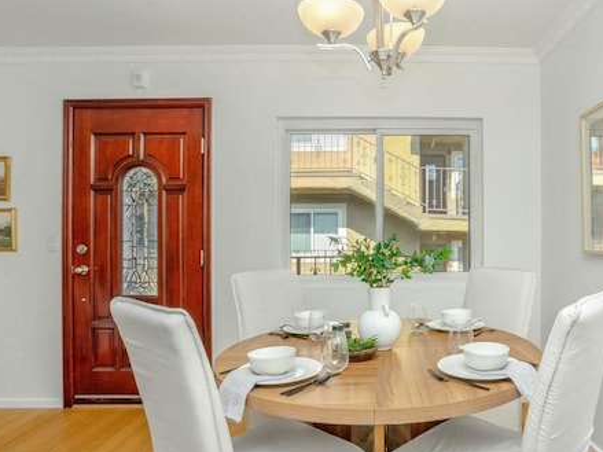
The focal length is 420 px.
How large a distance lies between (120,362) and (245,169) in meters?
1.62

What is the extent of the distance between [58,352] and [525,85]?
383cm

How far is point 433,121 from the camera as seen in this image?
9.72ft

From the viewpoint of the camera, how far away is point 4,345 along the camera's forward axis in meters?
3.22

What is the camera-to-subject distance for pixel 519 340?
1597 mm

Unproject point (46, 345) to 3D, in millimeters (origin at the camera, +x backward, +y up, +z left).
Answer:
(-3184, -857, 1782)

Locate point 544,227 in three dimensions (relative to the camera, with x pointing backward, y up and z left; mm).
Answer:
(-2733, -8, -1714)

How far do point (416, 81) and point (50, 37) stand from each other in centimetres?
249

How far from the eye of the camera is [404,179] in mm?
3035

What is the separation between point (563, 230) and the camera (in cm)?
244

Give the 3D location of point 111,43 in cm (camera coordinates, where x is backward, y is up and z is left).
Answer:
(-313, 125, 127)

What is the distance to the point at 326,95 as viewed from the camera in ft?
9.87

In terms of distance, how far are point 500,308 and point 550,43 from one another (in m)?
1.82

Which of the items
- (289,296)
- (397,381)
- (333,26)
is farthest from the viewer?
(289,296)

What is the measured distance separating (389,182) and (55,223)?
2.40 metres

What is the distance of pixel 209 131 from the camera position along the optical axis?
3077 mm

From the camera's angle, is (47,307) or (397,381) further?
(47,307)

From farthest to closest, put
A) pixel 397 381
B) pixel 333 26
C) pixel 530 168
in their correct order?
pixel 530 168 > pixel 333 26 > pixel 397 381

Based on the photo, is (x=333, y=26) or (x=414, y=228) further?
(x=414, y=228)

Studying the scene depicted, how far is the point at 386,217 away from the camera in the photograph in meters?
3.04

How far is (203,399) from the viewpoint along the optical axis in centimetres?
103

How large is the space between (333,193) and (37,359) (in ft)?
7.90

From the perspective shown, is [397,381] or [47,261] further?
[47,261]
